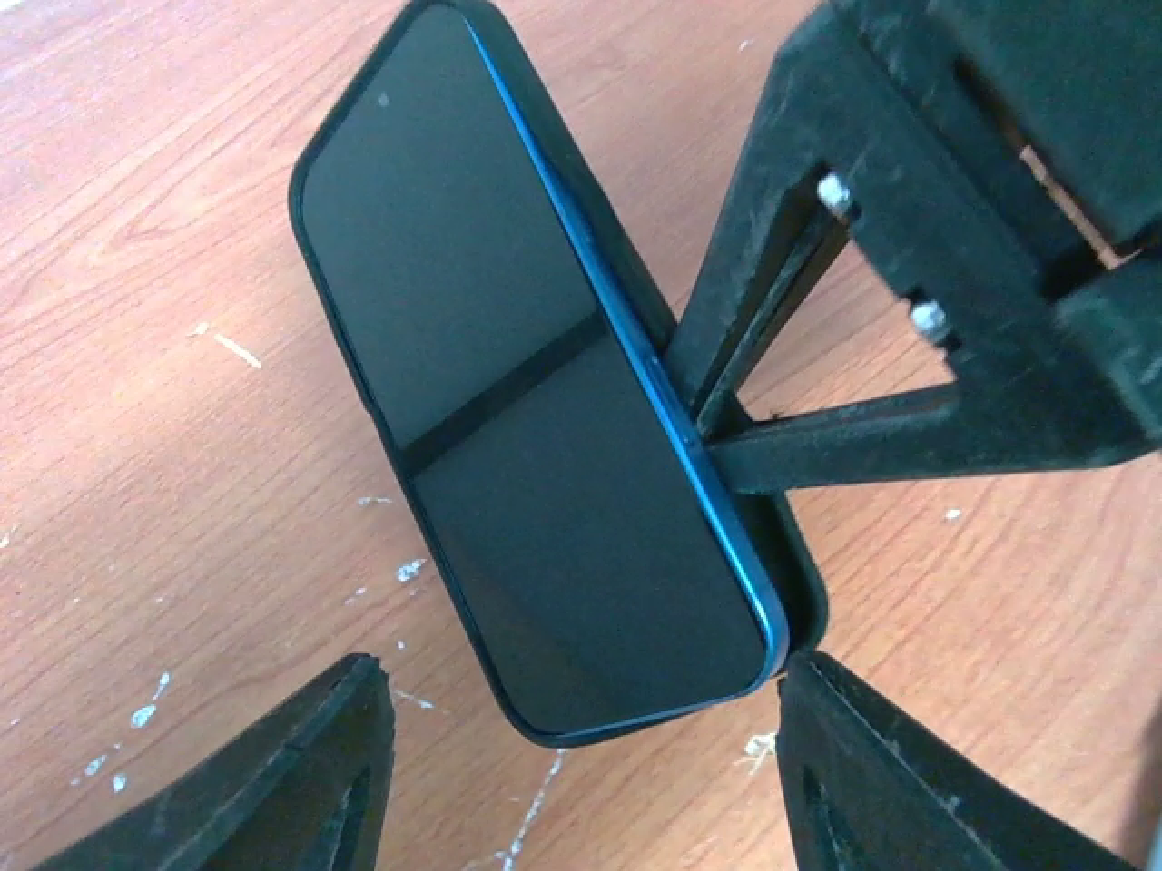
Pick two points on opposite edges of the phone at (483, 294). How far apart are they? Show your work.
Physical size ≈ 15.8 cm
Edge pixels: (378, 47), (665, 717)
Size in pixels = √((665 - 378)² + (717 - 47)²) = 729 px
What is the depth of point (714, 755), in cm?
17.5
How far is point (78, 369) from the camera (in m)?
0.25
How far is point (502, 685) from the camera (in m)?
0.16
